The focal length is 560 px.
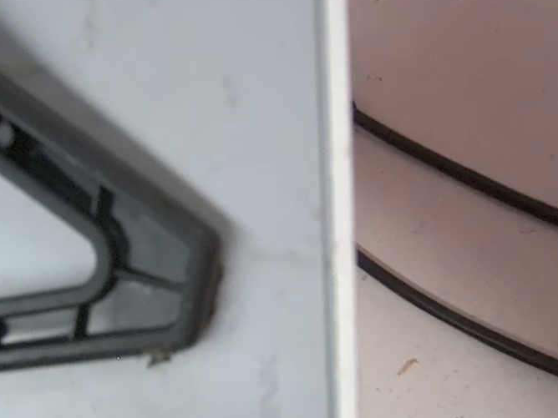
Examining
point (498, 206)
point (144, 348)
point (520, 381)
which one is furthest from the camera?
point (498, 206)

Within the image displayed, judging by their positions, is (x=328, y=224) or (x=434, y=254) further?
(x=434, y=254)

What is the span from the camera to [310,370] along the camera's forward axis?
72mm

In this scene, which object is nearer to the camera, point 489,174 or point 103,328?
point 103,328

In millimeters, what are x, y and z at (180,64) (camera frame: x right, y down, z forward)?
(-14, -18, 77)

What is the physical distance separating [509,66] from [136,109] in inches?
9.93

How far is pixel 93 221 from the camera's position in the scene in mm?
71

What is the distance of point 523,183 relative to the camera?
10.69 inches

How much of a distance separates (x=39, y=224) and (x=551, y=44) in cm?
27.2

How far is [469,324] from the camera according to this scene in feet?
0.821

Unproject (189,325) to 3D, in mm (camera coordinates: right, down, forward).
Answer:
(-12, 14, 70)

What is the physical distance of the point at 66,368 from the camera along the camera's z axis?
7.5cm

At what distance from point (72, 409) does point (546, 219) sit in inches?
9.14

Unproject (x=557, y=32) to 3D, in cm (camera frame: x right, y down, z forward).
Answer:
(11.7, -6.9, 29.4)

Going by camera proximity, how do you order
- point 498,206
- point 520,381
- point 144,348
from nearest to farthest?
point 144,348 → point 520,381 → point 498,206

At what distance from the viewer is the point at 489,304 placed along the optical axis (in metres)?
0.255

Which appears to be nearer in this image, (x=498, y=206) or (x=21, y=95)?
(x=21, y=95)

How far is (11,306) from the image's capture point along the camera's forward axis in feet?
0.230

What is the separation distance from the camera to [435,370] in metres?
0.251

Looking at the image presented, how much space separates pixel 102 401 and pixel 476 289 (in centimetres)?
21.4

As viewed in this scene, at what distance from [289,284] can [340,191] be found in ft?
0.041

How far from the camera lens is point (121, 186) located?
0.071m
